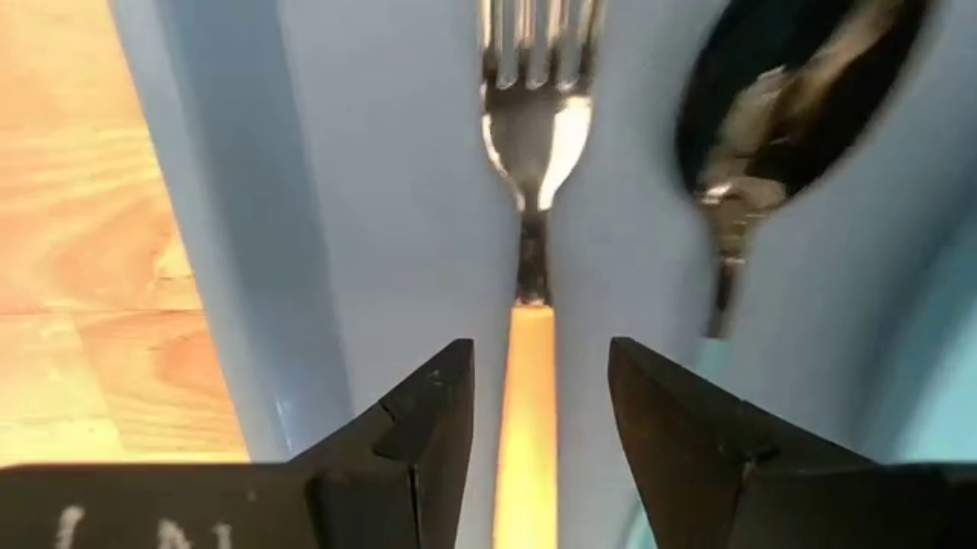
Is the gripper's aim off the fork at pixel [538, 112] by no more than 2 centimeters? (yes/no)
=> No
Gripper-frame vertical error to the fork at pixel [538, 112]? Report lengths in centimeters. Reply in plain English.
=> The TCP, moving up or down in the gripper's own frame to center on the fork at pixel [538, 112], needs to go 5.3 centimeters up.
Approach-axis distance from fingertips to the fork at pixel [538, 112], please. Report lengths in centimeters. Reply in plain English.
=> The approach-axis offset between the TCP and the fork at pixel [538, 112] is 1.5 centimeters.
